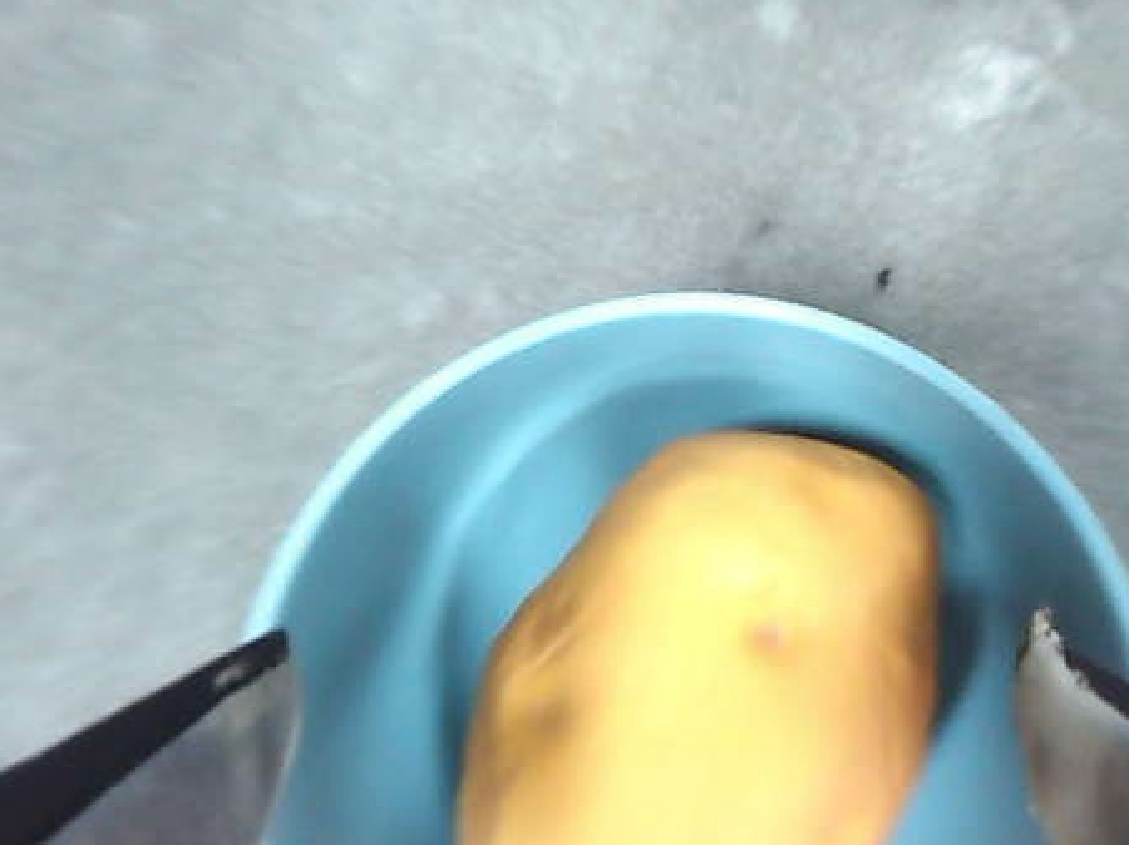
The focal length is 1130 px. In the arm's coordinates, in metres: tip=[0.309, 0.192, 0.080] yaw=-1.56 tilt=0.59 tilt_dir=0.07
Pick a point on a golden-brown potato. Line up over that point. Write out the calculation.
Golden-brown potato: at (716, 695)
Going straight down, the gripper lands at: (659, 664)
Gap right in the picture: about 0.008 m
Gap up in the picture: about -0.004 m
Picture right, in the arm's axes = (cos(yaw), sin(yaw)) = (cos(-1.56), sin(-1.56)) = (0.011, -1.000)
Picture up, in the arm's axes = (-sin(yaw), cos(yaw)) = (1.000, 0.011)
Move = gap right * picture right + gap up * picture up = 0.008 * (0.011, -1.000) + (-0.004) * (1.000, 0.011) = (-0.004, -0.008) m
Goal = tip + move = (0.309, 0.192) + (-0.004, -0.008) = (0.305, 0.184) m
Length of the move = sqrt((-0.004)^2 + (-0.008)^2) = 0.009 m
Lined up before the move (within 0.02 m)? 0.009 < 0.02, so yes
